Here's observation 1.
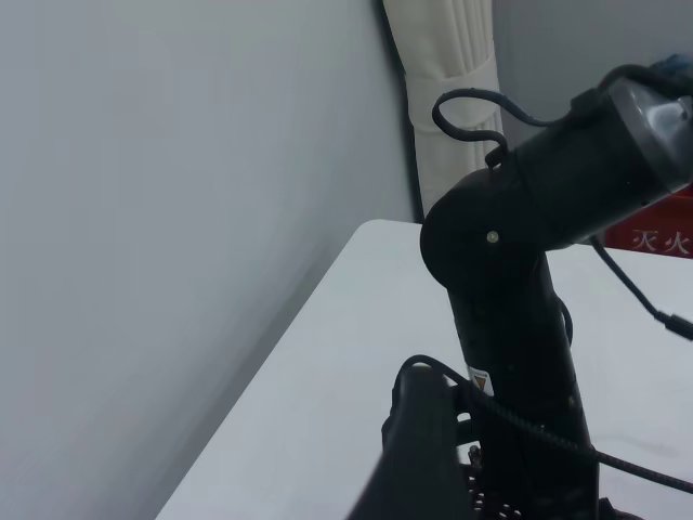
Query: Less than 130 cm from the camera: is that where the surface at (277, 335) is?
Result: Yep
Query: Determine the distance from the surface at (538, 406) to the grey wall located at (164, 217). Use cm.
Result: About 45.4 cm
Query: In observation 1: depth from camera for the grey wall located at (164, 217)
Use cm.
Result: About 68.3 cm
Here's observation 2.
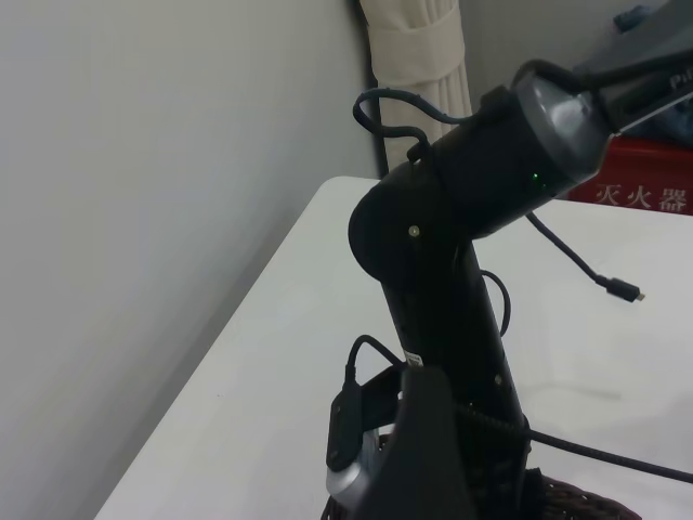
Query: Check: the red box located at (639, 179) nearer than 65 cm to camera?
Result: Nope
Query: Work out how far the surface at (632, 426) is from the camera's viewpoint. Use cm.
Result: About 59.5 cm
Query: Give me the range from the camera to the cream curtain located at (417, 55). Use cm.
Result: About 109.1 cm
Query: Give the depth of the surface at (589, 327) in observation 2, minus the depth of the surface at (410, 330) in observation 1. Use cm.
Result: -11.3 cm
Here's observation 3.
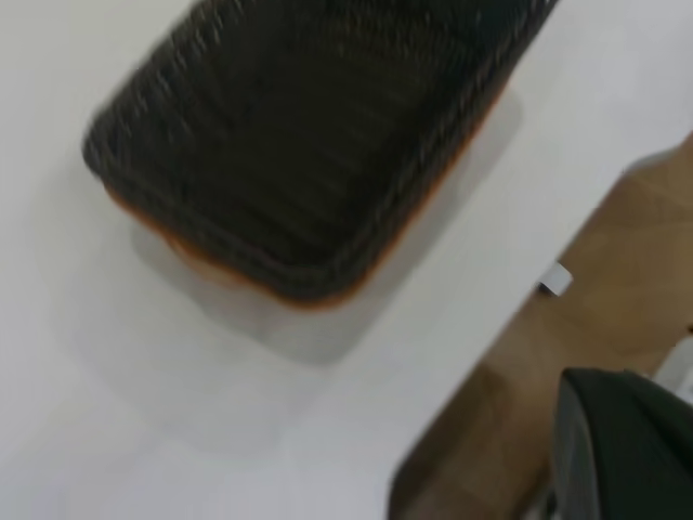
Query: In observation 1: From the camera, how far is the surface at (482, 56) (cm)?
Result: About 108.8 cm
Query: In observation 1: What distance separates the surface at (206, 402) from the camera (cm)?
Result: About 80.5 cm
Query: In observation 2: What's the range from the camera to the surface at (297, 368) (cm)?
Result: About 72.5 cm
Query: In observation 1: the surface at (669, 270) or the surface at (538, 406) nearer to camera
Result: The surface at (538, 406)
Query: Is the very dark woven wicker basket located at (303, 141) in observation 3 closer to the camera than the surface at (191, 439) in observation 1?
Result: Yep
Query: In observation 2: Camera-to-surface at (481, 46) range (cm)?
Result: About 135.1 cm
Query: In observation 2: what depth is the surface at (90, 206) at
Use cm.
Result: About 63.1 cm
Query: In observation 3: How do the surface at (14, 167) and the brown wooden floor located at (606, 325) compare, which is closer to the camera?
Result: The surface at (14, 167)
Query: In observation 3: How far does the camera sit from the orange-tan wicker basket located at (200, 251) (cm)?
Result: About 40.8 cm
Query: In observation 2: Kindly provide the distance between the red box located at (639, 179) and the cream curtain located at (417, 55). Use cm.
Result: About 47.1 cm
